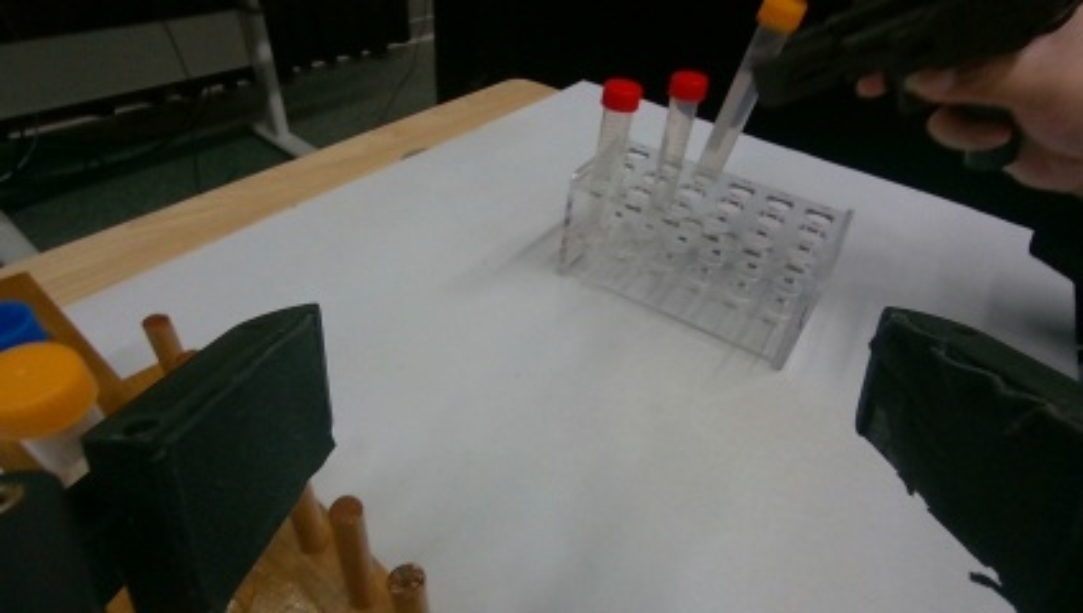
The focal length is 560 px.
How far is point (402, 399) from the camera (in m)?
0.28
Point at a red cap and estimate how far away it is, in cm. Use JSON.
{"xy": [621, 95], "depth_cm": 29.7}
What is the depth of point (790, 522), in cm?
25.1
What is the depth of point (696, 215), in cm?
31.9
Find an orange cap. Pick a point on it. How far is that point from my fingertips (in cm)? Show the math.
Where the fingertips would meet: pixel (592, 339), depth ~ 11.2 cm
Orange cap: pixel (47, 379), depth ~ 12.5 cm
Ahead = object depth - fingertip depth = 12.5 - 11.2 = 1.3 cm
Right of the fingertips ~ -12.3 cm
Down from the fingertips ~ 1.0 cm
Total distance = sqrt(ahead**2 + right**2 + down**2) = sqrt(1.3**2 + (-12.3)**2 + 1.0**2) = 12.4 cm
